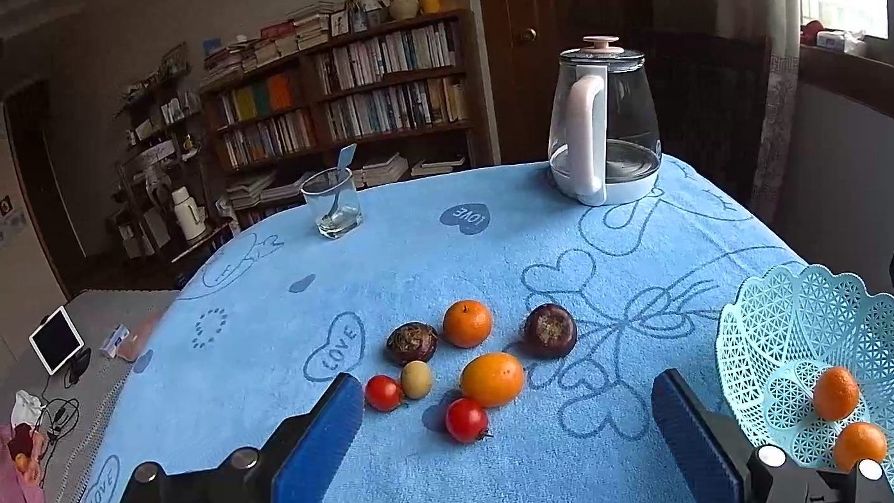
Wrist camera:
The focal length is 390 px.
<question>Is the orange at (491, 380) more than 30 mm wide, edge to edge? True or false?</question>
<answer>true</answer>
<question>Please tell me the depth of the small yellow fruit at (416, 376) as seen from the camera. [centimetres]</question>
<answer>27.5 cm</answer>
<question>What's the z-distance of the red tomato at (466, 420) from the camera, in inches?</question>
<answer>9.4 in</answer>
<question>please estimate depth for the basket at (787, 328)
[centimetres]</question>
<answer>26.2 cm</answer>
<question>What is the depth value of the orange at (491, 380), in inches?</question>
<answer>10.1 in</answer>
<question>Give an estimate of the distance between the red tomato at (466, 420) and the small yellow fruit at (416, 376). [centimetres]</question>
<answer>5.7 cm</answer>
